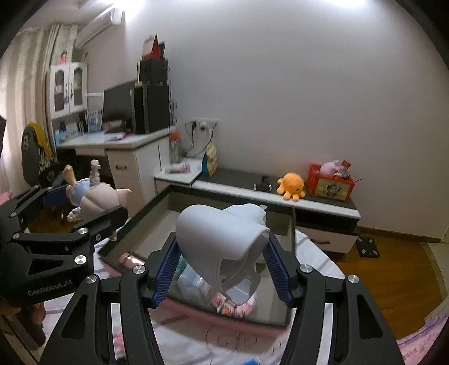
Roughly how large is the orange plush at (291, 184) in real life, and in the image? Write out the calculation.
Actual span ≈ 15.9 cm
Edge pixels: (290, 198), (292, 172)
Span in pixels = sqrt((292 - 290)^2 + (198 - 172)^2) = 26 px
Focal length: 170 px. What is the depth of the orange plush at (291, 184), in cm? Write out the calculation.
Depth = focal length * actual span / span in pixels = 170 * 15.9 / 26 = 104.0 cm
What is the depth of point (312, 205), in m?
0.95
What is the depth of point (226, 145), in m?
1.30
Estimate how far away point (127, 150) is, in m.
0.94
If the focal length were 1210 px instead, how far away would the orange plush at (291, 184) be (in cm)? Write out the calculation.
Depth = focal length * actual span / span in pixels = 1210 * 15.9 / 26 = 740.0 cm
